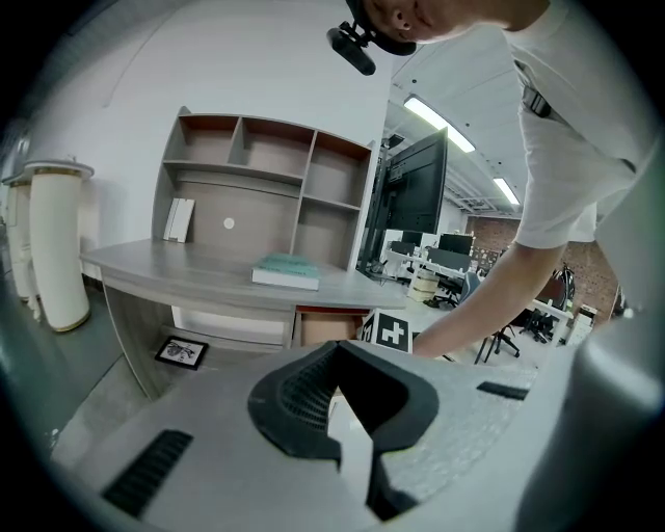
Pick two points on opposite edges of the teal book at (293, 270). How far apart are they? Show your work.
Real span ≈ 16.8 cm
Opposite edges: (253, 266), (319, 274)
Apparent span = √((319 − 253)² + (274 − 266)²) = 66 px
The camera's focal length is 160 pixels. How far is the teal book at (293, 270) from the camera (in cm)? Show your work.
Distance = focal length × real span / apparent span = 160 × 16.8 / 66 = 40.7 cm
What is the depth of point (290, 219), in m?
0.700
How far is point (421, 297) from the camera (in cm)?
276.4
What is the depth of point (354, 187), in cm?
72.7
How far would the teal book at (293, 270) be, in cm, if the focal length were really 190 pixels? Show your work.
Distance = focal length × real span / apparent span = 190 × 16.8 / 66 = 48.4 cm
